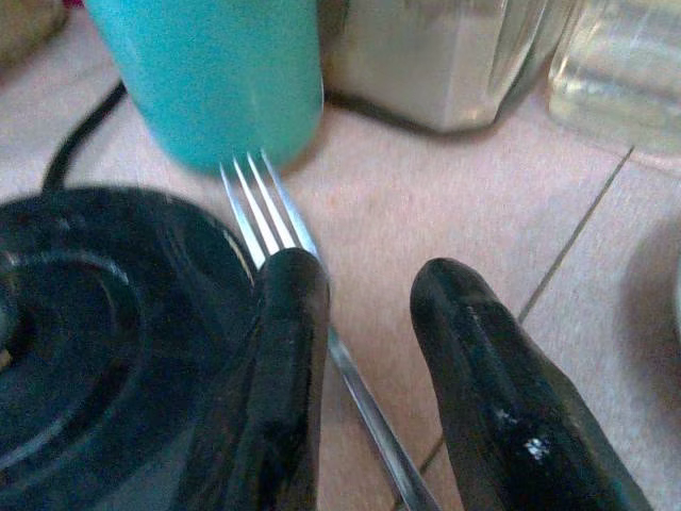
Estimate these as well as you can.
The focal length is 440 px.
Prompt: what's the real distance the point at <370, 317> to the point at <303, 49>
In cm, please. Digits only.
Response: 9.8

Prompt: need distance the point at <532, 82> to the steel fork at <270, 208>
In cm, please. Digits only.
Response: 13.4

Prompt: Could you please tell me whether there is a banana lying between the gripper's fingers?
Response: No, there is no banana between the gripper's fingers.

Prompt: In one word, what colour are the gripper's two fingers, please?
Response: Black

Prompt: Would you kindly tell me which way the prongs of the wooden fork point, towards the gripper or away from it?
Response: The fork is actually shiny metal rather than wooden, and its prongs point away from the gripper.

